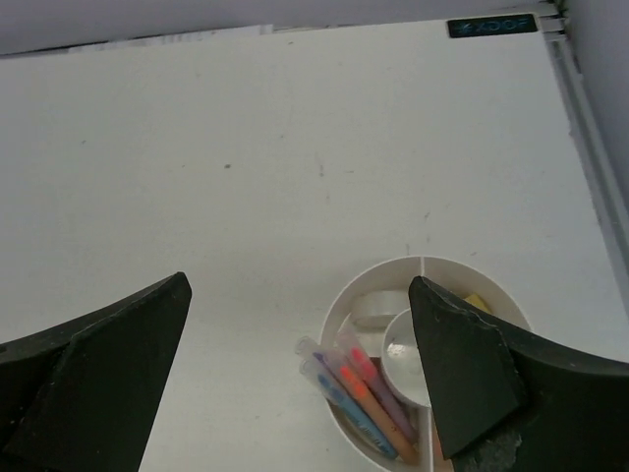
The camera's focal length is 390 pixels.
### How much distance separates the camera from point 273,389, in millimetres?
It's about 351 mm away.

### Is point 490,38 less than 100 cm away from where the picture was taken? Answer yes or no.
yes

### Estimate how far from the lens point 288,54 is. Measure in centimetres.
51 cm or so.

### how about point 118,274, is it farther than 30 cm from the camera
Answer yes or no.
yes

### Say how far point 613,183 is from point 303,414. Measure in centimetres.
I'd say 40 cm.

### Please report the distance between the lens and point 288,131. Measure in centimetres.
That's 46 cm.

